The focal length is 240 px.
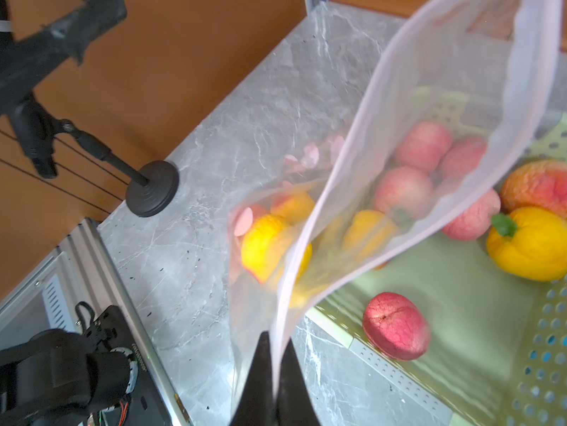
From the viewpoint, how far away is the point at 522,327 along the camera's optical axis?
0.842 ft

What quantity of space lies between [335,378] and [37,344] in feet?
1.065

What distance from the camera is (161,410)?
0.309m

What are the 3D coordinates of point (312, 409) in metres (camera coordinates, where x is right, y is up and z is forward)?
(0.007, -0.046, 0.061)

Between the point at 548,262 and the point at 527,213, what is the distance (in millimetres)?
45

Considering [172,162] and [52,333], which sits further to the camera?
[172,162]

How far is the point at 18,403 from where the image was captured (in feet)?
0.708

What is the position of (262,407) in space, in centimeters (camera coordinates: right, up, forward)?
(-0.5, -4.6, 6.1)

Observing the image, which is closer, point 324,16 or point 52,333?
point 52,333

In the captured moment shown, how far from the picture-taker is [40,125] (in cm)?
28.6

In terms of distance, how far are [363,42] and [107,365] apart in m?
0.656

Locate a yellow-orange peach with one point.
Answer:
[266, 241]

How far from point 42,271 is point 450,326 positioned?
689mm

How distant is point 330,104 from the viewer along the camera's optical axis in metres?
0.437

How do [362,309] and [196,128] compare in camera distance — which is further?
[196,128]

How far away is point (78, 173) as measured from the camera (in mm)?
439

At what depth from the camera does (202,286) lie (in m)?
0.365

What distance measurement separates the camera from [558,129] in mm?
254
